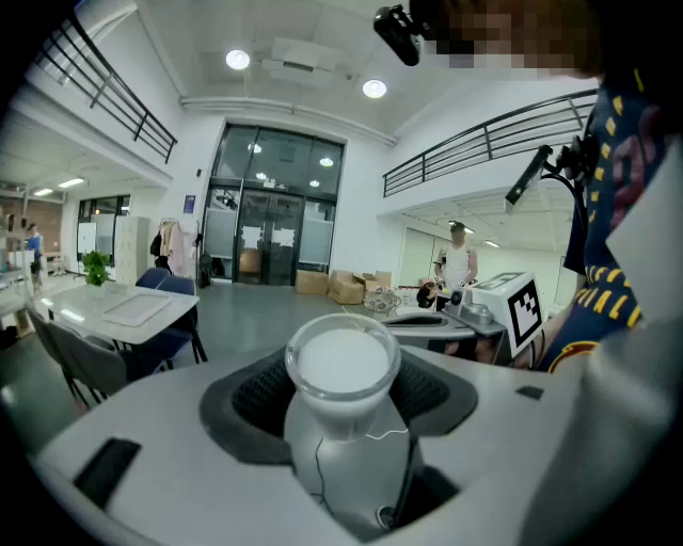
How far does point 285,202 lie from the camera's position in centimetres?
396.2

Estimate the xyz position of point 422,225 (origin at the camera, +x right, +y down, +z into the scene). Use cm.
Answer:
(279.9, -151.3, 514.2)

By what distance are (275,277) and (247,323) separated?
2.223 metres

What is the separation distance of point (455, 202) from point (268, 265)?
4.619 metres

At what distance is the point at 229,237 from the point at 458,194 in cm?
500.4

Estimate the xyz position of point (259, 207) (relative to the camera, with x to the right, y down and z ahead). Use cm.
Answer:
(-210.7, -159.9, 375.8)

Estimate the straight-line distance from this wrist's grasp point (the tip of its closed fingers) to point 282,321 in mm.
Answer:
2569

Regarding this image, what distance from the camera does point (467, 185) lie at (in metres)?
2.004

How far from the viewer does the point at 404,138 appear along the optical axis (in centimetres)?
356.8

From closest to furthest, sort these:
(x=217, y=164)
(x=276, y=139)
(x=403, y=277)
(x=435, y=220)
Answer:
(x=217, y=164), (x=276, y=139), (x=435, y=220), (x=403, y=277)

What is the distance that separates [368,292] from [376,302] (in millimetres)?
157

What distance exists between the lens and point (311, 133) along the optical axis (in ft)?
12.344

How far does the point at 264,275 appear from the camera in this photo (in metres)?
4.065

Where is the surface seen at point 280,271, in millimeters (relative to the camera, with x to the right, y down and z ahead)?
(-1660, 65, 4202)

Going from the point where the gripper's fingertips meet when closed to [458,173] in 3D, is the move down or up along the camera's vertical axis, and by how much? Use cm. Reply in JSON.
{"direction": "up", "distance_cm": 169.7}

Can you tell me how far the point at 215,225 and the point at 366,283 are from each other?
404.6cm

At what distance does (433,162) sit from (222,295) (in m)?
5.219

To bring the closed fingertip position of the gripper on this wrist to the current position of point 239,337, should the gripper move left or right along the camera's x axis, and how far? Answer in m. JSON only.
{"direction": "left", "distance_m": 1.279}

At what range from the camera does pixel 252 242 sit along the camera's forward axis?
3.832 metres

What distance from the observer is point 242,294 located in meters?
3.137

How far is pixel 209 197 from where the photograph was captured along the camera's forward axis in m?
3.264

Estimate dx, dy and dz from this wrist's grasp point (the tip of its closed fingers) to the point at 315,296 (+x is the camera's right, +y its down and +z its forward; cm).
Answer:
(-64.0, 62.9, 373.3)

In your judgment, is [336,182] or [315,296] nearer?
[315,296]

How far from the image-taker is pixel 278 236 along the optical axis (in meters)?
4.045

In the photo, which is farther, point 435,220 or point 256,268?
point 435,220

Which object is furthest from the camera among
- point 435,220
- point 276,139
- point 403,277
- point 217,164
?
point 403,277
